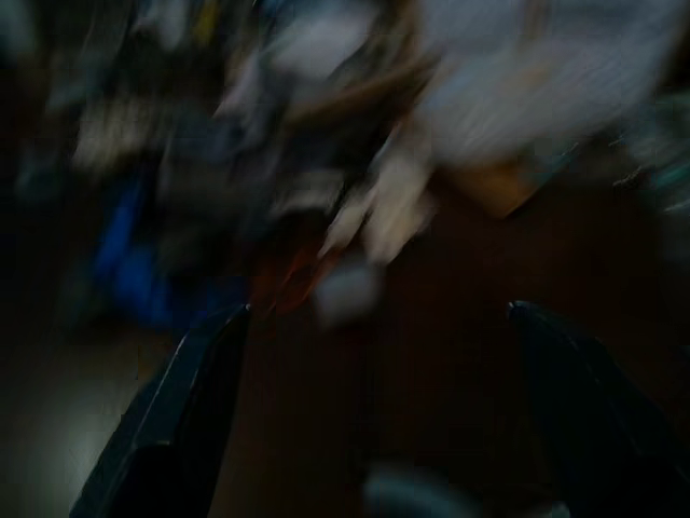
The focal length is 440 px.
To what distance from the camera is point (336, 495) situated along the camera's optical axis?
190 millimetres

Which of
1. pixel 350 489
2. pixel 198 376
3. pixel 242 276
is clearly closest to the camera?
pixel 198 376

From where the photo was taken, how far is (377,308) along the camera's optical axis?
272mm

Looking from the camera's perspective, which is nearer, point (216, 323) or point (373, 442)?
point (216, 323)

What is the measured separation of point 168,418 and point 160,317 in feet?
0.62

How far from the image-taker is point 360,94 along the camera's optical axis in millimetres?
340

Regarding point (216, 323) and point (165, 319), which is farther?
point (165, 319)

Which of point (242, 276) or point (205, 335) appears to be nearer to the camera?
point (205, 335)

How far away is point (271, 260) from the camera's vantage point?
11.53 inches

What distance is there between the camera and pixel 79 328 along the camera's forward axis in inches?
9.87

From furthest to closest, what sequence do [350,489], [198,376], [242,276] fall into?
[242,276] > [350,489] > [198,376]

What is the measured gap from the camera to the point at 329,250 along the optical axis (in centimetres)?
30.0

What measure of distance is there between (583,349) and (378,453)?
0.15 meters

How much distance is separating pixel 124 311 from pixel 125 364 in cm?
3.4

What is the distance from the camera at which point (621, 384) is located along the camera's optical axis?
0.07m

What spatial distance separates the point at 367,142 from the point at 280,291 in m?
0.14

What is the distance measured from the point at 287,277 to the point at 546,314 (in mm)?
207

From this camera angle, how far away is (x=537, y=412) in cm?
9.7

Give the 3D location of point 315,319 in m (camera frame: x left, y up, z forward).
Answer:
(0.019, -0.040, 0.265)

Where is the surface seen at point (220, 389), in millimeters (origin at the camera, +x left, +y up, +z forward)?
(25, -27, 87)

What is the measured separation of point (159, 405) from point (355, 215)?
0.25 meters

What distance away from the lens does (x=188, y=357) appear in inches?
3.21

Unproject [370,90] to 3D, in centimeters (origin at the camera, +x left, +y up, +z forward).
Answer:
(-1.9, 12.8, 34.2)
